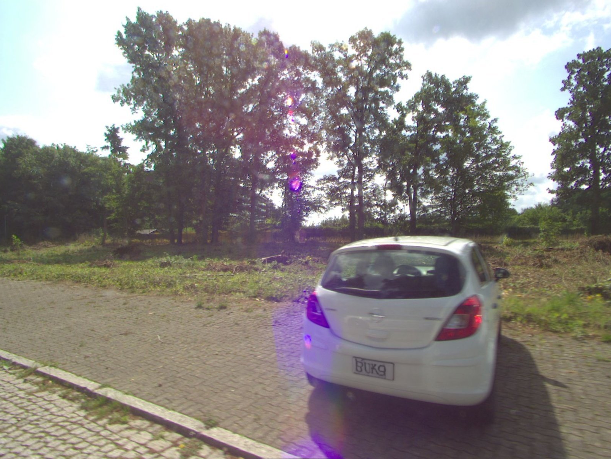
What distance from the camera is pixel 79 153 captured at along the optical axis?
205 ft

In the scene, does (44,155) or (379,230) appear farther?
(44,155)

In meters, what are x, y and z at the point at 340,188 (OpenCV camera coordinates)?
(4.63, -5.14, 49.71)

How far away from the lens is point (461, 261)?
3037mm

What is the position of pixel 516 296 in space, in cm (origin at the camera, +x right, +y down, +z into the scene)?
(408, 124, 733)

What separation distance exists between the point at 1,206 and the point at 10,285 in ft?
235

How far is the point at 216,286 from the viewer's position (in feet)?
32.7

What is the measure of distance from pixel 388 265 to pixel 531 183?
44861 mm

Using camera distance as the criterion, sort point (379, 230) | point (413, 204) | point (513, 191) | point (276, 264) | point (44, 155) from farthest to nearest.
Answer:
point (44, 155) → point (379, 230) → point (413, 204) → point (513, 191) → point (276, 264)

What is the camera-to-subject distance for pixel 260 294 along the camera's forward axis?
904 centimetres

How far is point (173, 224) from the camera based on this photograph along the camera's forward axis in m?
47.7

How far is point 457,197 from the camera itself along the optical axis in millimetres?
42202

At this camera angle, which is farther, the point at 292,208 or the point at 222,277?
the point at 292,208

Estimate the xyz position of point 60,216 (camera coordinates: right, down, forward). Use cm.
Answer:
(-4162, -208, 6273)

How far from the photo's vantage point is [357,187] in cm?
4987

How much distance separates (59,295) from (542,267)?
20536mm

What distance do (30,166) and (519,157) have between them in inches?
2699

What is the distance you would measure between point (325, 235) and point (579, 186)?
103ft

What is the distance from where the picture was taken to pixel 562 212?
51958 millimetres

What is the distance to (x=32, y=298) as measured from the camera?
9447 millimetres

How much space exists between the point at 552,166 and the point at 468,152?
18.0m

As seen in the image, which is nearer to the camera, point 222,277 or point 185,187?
point 222,277

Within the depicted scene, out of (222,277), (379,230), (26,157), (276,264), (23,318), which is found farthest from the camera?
(26,157)
